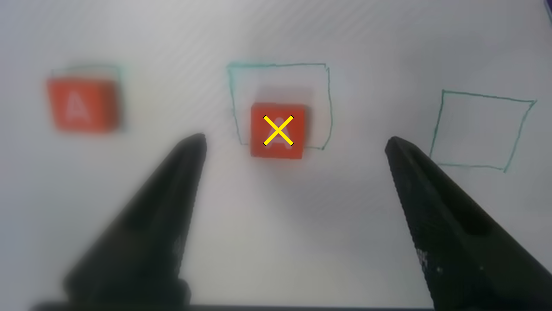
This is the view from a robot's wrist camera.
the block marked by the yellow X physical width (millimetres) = 30
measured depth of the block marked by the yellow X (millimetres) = 156
